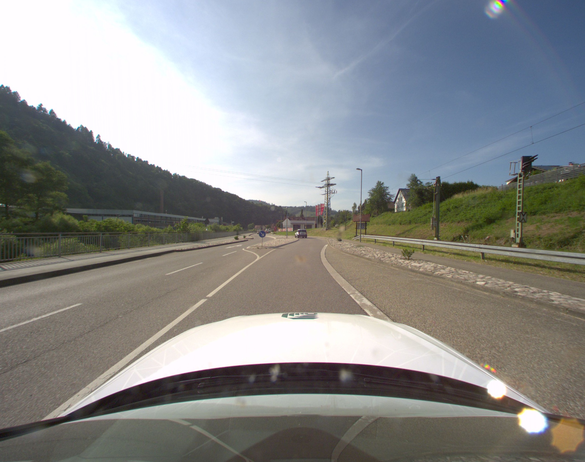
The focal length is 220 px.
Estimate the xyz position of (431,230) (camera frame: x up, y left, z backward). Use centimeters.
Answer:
(-16, -2106, -3407)

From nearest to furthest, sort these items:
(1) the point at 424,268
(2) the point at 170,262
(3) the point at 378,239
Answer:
(1) the point at 424,268
(2) the point at 170,262
(3) the point at 378,239

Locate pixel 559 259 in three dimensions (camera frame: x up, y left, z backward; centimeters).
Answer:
(-86, -768, -640)

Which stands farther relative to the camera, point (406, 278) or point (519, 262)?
point (519, 262)

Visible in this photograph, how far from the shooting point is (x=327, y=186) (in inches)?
1957

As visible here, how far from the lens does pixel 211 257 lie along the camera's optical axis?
12.5 metres

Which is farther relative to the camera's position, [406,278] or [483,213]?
[483,213]

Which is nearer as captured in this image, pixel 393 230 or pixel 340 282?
pixel 340 282

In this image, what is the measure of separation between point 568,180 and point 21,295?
39.1 meters

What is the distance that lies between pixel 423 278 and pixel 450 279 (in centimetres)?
66

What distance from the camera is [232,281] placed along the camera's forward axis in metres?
6.62

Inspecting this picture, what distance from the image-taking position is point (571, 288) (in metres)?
5.08

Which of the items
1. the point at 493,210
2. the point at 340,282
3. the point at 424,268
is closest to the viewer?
the point at 340,282

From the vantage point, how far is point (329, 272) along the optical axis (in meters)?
7.75

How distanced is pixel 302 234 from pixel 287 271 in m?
32.1

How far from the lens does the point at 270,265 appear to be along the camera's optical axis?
9.49 metres

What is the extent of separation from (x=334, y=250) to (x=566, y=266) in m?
10.5

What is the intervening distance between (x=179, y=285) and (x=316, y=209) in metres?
60.3

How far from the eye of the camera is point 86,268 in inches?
362

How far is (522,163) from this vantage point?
1581 centimetres

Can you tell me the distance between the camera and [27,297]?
5.24 m

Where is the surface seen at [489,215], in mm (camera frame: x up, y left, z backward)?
(1537, -21631, -24525)

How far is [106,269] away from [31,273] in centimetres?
216
